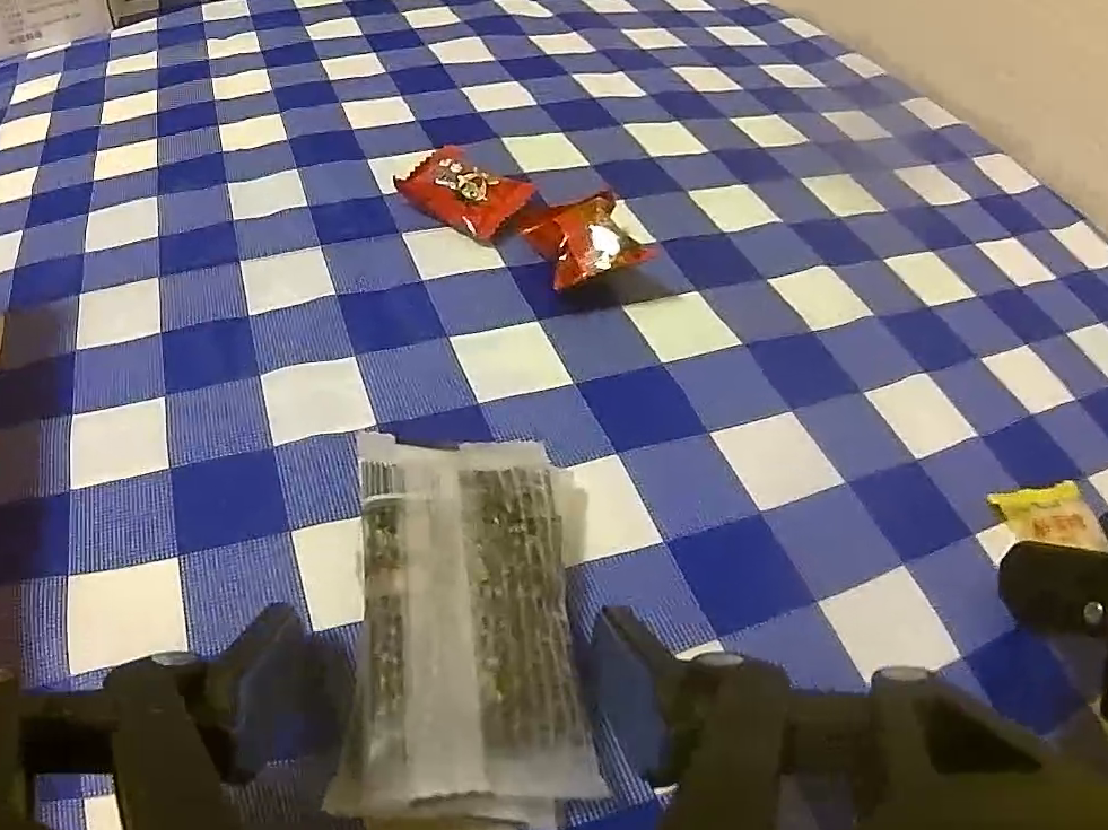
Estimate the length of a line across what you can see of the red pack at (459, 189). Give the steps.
Physical size ≈ 3.7 cm
Edges: (416, 168), (513, 215)
Size in pixels = √((513 − 416)² + (215 − 168)²) = 108 px
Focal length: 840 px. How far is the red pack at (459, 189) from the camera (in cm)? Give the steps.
Depth = focal length × physical size / size in pixels = 840 × 3.7 / 108 = 28.8 cm
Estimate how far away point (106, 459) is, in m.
0.209
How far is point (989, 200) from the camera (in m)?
0.309
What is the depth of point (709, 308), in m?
0.253
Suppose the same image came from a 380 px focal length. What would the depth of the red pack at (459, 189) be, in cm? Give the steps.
Depth = focal length × physical size / size in pixels = 380 × 3.7 / 108 = 13.0 cm
